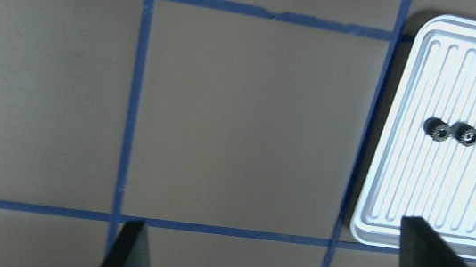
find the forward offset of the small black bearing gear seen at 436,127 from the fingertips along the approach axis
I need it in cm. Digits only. 26.6
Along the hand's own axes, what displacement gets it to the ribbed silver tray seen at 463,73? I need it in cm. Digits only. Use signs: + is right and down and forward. [+21.6, -3.3, +27.0]
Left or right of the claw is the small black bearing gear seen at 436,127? right
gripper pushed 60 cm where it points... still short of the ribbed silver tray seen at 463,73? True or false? false
